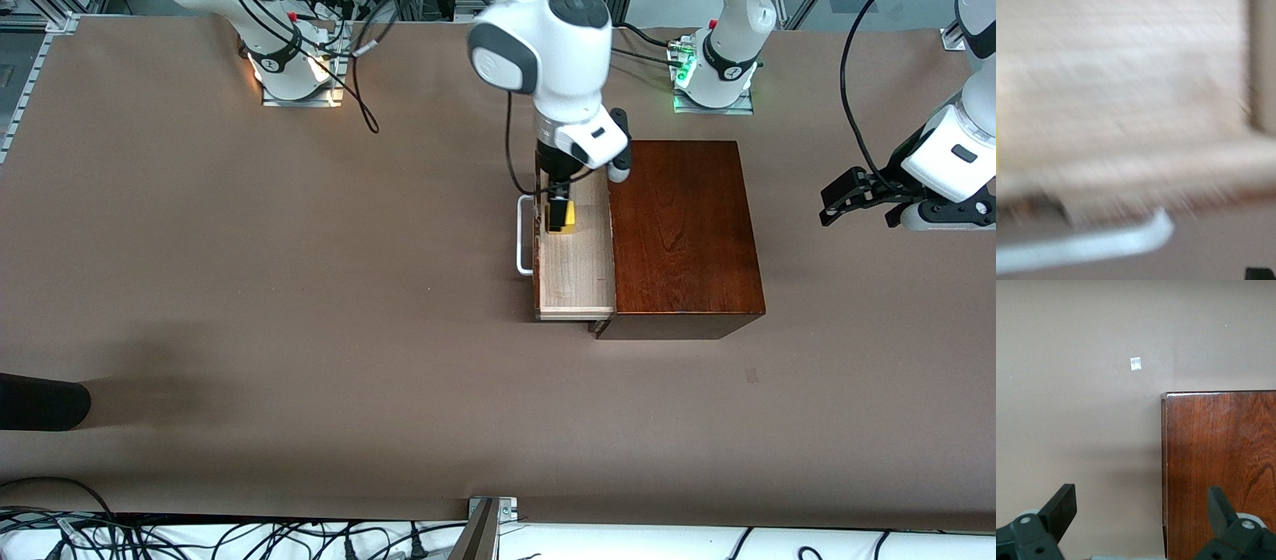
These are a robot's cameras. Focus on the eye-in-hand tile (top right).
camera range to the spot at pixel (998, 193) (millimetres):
267
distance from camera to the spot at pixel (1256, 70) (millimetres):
327
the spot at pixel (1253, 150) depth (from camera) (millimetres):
305
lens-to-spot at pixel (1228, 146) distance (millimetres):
308
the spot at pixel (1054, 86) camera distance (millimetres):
303
